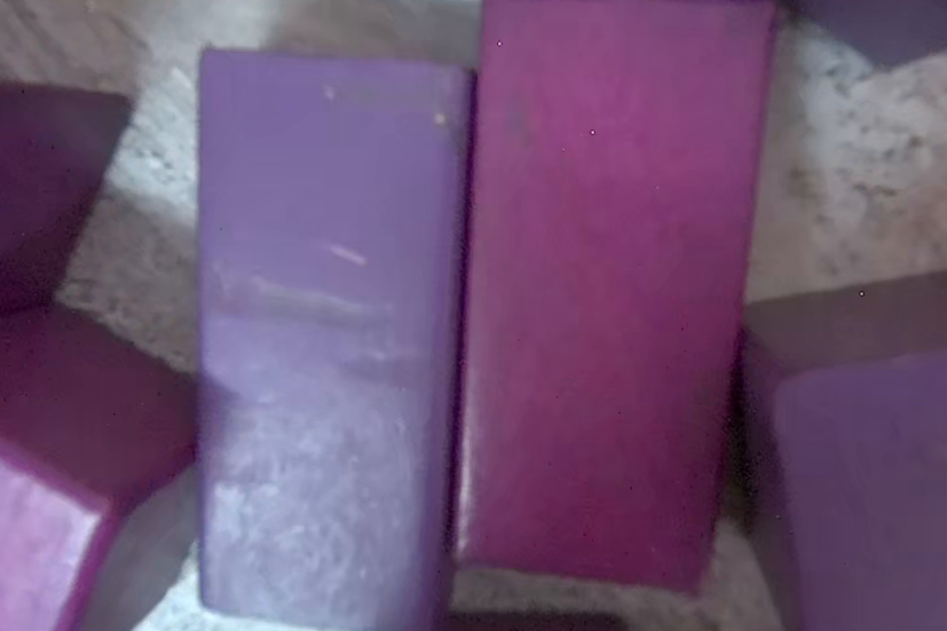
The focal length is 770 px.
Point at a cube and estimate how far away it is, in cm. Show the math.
Position in the image: (333, 143)
Edges: (312, 625), (336, 60)
Size in the image = sqrt((336 - 312)**2 + (625 - 60)**2) = 566 px
Real size ~ 6.0 cm
Distance from the camera = focal length * real size / size in the image = 770 * 6.0 / 566 = 8.2 cm
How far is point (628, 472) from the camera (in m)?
0.082
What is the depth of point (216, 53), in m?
0.080
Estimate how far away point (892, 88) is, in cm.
8.6
